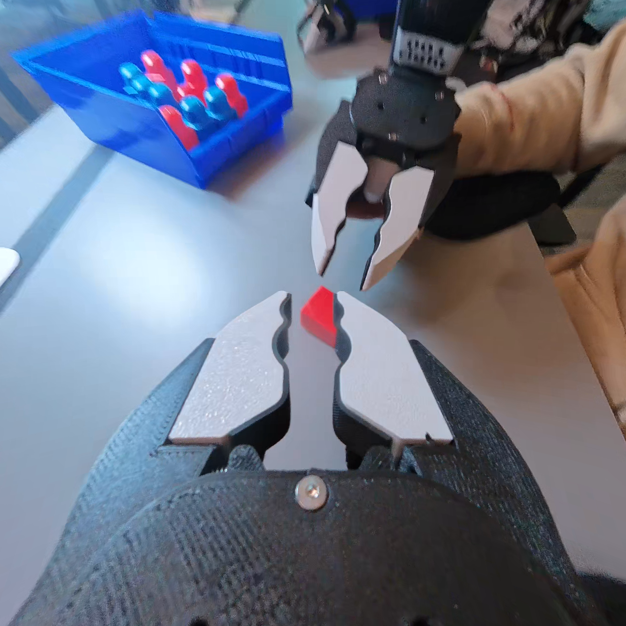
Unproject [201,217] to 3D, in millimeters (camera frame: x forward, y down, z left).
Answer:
(330, -120, 140)

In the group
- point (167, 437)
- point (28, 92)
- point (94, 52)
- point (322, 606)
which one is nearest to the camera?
point (322, 606)

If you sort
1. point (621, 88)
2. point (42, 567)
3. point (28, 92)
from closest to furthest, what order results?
point (42, 567), point (621, 88), point (28, 92)

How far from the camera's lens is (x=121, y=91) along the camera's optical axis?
1.443 ft

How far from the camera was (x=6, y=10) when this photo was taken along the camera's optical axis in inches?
128.50

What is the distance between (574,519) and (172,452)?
0.26 m

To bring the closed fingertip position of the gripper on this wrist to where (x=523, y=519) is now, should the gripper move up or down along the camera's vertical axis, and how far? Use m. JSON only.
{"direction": "down", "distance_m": 0.048}

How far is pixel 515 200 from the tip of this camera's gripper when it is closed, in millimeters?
300

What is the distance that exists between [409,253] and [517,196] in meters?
0.14

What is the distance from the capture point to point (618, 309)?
0.789 feet

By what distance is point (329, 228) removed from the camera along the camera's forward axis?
182 mm

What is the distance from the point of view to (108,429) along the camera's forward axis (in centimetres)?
21.1

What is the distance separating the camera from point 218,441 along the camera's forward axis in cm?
6.2

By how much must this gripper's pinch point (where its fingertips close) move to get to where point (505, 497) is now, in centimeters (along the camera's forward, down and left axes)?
(-9.1, 4.6, -3.9)

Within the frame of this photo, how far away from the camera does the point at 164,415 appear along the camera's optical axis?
68mm

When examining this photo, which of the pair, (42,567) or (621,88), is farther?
(621,88)

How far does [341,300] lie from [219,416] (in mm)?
70

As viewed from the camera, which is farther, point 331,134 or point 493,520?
point 331,134

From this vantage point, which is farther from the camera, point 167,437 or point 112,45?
point 112,45

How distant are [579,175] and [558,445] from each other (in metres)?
0.67

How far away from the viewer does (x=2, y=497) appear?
19.1cm

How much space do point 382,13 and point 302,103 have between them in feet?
1.95

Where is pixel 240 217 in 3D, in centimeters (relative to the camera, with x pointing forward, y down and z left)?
(32.8, -11.9, 9.1)

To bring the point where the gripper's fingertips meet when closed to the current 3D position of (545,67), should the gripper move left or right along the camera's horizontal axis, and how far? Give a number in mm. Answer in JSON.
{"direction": "right", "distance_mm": 253}

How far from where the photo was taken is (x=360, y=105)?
182 millimetres

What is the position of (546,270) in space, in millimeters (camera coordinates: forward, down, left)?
(271, -44, -241)

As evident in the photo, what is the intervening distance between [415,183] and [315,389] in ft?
0.57
